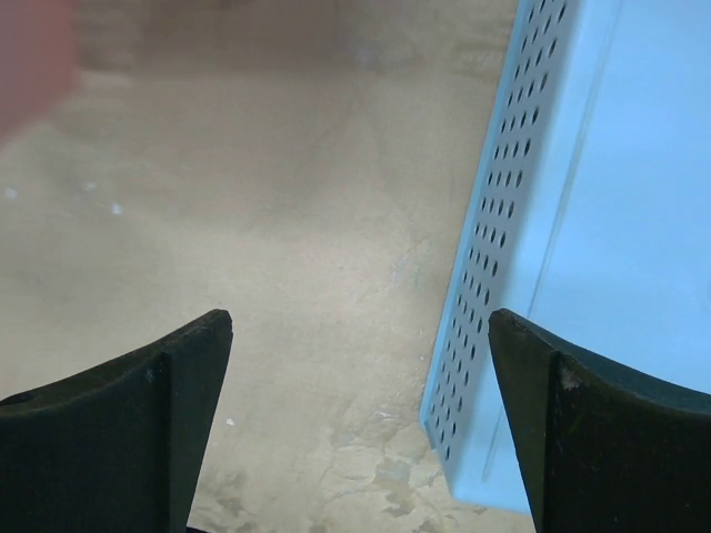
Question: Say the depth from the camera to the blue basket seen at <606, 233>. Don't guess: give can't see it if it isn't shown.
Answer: 0.178 metres

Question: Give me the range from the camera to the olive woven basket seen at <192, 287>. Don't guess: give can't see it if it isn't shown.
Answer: can't see it

